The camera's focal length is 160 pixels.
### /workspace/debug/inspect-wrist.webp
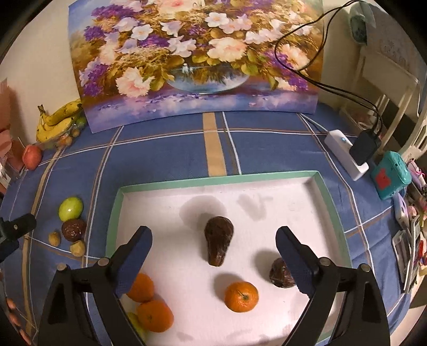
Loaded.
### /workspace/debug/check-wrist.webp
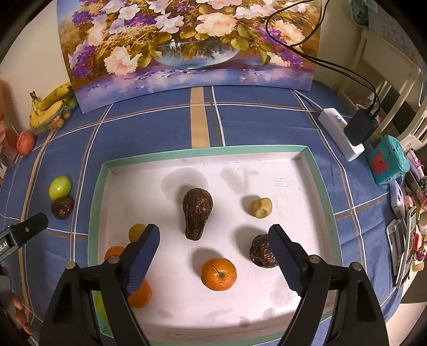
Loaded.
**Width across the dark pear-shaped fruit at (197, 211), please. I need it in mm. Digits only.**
29

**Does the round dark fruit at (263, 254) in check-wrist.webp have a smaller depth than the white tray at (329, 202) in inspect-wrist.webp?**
Yes.

